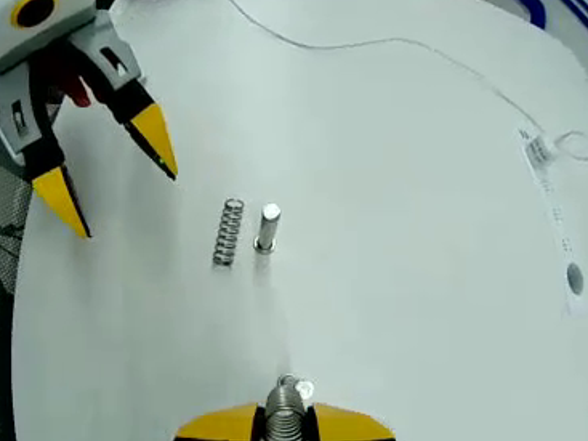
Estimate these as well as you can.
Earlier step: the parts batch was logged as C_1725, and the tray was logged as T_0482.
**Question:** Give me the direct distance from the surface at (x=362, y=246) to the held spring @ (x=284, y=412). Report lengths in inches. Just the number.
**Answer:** 7.4

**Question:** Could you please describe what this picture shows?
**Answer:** A white table holds a coiled metal spring and a small metal pin, with a yellow-tipped gripper at the upper left, another yellow-fingered gripper at the bottom edge holding a spring, and a thin cable and a white strip on the right.

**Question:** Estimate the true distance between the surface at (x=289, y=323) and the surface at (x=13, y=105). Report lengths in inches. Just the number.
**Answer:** 9.7

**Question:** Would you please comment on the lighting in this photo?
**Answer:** The scene is brightly lit, with the white surface looking pale and fairly even.

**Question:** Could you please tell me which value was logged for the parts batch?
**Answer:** The parts batch was logged as C_1725.

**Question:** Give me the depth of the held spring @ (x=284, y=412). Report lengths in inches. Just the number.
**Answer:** 4.2

